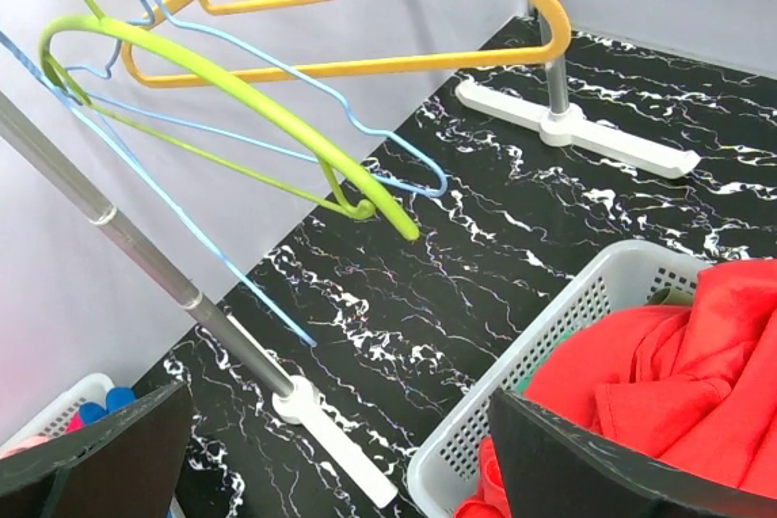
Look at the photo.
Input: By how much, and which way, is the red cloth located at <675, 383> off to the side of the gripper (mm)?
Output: 221 millimeters right, more or less.
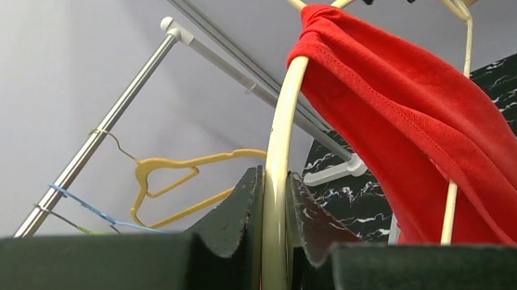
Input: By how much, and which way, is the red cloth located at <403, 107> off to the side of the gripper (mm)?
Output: 66 millimeters right, more or less.
